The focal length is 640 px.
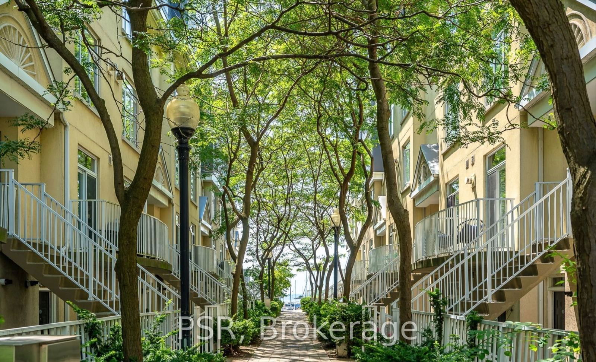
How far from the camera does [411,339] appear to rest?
1224 centimetres

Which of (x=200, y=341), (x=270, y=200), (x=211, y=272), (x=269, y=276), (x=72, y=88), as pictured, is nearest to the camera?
(x=200, y=341)

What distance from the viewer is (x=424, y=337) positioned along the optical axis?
11.7 metres

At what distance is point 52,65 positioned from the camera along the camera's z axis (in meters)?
14.4

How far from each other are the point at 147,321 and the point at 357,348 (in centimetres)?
461

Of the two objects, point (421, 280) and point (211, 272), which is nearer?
point (421, 280)

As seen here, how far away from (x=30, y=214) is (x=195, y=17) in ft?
17.8

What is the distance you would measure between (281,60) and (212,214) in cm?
2574

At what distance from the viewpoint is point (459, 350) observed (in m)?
8.79

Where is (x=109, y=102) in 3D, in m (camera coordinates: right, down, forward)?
(-5.29, -2.21, 17.91)

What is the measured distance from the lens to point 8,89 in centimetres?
1167

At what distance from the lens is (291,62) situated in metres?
17.9

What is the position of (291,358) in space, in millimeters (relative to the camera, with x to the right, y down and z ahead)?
(-168, 4839, 17391)

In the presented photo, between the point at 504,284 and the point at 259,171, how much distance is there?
12004 mm

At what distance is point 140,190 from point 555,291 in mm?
10350

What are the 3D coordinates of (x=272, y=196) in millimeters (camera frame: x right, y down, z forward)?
(-1265, 759, 32094)

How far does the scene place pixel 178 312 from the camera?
13547 mm

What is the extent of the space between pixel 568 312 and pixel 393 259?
8787mm

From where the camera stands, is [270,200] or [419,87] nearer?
[419,87]

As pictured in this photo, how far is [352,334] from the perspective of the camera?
16938mm

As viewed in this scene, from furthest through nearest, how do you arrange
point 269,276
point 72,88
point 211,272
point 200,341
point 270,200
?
point 269,276 > point 270,200 > point 211,272 > point 72,88 > point 200,341

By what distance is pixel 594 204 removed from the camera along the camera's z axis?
4.09 m
